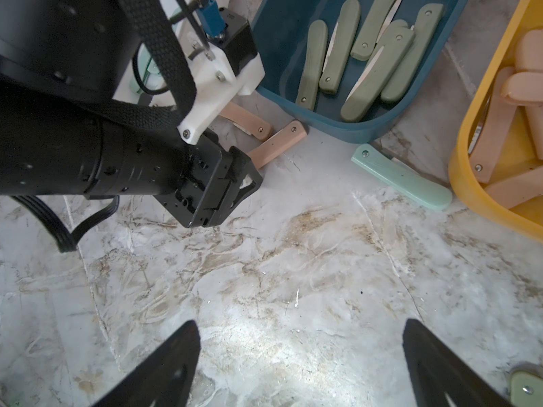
How wide is the mint knife near (401, 178) from the gripper's point of view?
I'd estimate 2.3 cm.
Which of the two, the mint knife near (401, 178) or the yellow tub near (462, 171), is further from the camera?
The mint knife sits farther back.
